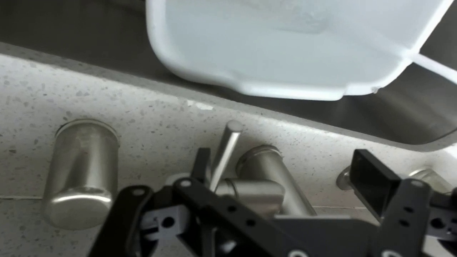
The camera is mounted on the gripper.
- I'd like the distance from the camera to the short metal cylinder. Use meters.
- 0.166 m
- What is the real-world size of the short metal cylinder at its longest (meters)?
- 0.078 m
